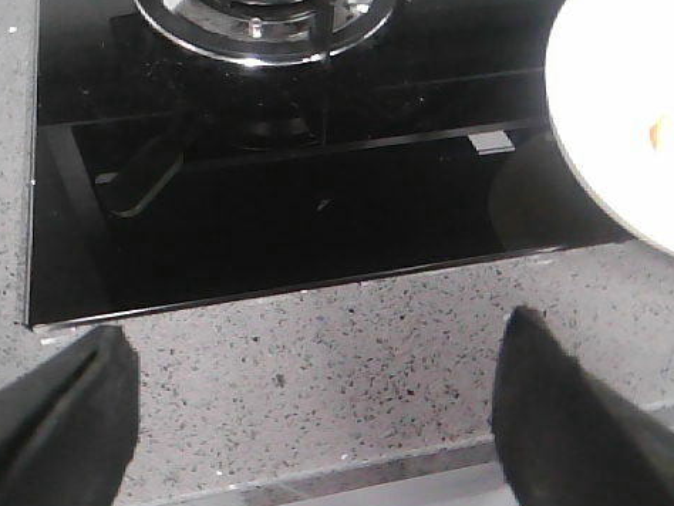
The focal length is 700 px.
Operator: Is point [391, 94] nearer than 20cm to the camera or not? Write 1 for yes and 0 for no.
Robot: 0
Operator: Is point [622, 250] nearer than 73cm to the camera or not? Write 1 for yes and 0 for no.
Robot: 1
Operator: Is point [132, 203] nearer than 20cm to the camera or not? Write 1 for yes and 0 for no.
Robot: 0
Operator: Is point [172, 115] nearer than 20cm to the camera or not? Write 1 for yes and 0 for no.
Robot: 0
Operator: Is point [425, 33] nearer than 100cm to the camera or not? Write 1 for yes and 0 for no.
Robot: 1
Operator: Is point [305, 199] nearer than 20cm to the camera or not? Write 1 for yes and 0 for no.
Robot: 0
